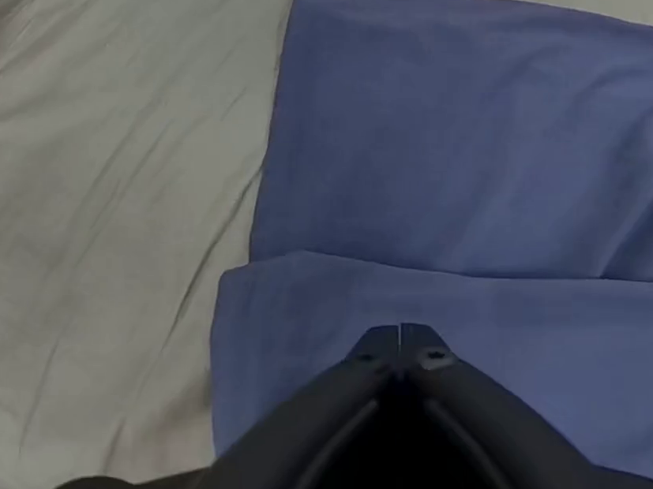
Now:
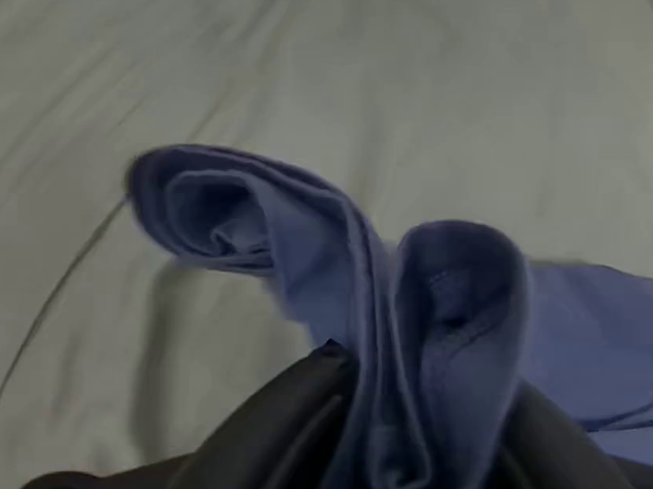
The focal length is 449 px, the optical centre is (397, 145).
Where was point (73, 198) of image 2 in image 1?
[198, 182]
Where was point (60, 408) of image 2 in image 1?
[214, 398]
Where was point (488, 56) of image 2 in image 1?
out of view
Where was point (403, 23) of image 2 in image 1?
out of view
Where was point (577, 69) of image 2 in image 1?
out of view
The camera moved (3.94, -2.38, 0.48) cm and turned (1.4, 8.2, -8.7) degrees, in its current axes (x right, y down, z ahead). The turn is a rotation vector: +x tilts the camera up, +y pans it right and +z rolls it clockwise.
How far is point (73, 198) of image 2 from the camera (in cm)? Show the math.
Same point in image 1: (198, 182)
Lens distortion: too large to triangulate
Depth ≈ 21.8 cm
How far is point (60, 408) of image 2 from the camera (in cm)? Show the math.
Same point in image 1: (214, 398)
Lens distortion: too large to triangulate
Depth ≈ 15.5 cm
